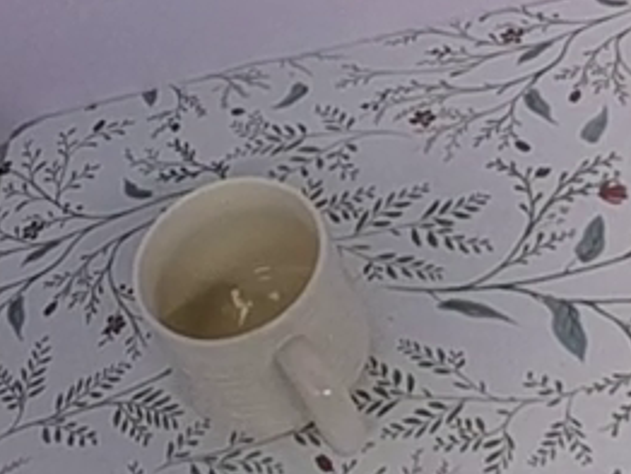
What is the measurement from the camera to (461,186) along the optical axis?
46.1 cm

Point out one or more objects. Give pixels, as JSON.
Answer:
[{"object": "cream mug", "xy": [244, 309]}]

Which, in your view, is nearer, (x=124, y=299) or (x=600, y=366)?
(x=600, y=366)

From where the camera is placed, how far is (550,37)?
0.516 metres

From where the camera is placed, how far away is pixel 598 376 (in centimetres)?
37.4

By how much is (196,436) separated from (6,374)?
0.129 metres

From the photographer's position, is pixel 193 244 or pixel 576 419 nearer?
pixel 576 419

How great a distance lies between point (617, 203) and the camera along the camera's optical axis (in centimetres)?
42.9

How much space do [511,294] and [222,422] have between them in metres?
0.158

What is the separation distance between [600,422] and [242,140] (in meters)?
0.282

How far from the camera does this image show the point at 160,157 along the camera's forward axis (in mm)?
527

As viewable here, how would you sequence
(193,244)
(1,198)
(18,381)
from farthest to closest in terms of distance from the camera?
(1,198)
(18,381)
(193,244)

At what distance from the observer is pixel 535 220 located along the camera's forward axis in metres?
0.436

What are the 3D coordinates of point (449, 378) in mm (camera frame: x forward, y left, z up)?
(393, -65, -69)

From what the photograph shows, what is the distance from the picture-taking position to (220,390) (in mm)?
359

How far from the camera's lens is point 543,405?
373 mm

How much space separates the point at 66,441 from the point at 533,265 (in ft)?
0.860

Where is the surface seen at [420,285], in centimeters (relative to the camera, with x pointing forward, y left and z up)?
(42.7, -5.5, -2.5)
